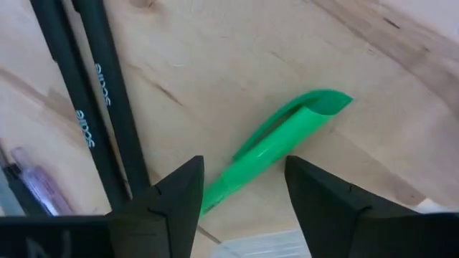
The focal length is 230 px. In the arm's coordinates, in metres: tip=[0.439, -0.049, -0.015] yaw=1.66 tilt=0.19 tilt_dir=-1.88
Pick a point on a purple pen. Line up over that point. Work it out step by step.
Purple pen: pixel (40, 183)
Where the gripper would land: (250, 169)
Gap right in the image: about -0.106 m
Gap up in the image: about -0.012 m
Image right, in the arm's axes = (cos(yaw), sin(yaw)) = (cos(1.66), sin(1.66)) = (-0.089, 0.996)
Image up, in the arm's axes = (-sin(yaw), cos(yaw)) = (-0.996, -0.089)
Move = gap right * image right + gap up * image up = -0.106 * (-0.089, 0.996) + (-0.012) * (-0.996, -0.089) = (0.021, -0.105) m
Goal = tip + move = (0.439, -0.049) + (0.021, -0.105) = (0.460, -0.154) m
Distance to move = sqrt(0.021^2 + (-0.105)^2) = 0.107 m
Already lined up (within 0.02 m)? 0.107 >= 0.02, so no
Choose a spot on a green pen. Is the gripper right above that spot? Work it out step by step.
Green pen: pixel (311, 110)
Where the gripper would land: (250, 169)
Gap right in the image: about 0.023 m
Gap up in the image: about 0.031 m
Image right, in the arm's axes = (cos(yaw), sin(yaw)) = (cos(1.66), sin(1.66)) = (-0.089, 0.996)
Image up, in the arm's axes = (-sin(yaw), cos(yaw)) = (-0.996, -0.089)
Move = gap right * image right + gap up * image up = 0.023 * (-0.089, 0.996) + 0.031 * (-0.996, -0.089) = (-0.033, 0.020) m
Goal = tip + move = (0.439, -0.049) + (-0.033, 0.020) = (0.406, -0.029) m
Distance to move = sqrt((-0.033)^2 + 0.020^2) = 0.039 m
Lined up (within 0.02 m)? 0.039 >= 0.02, so no
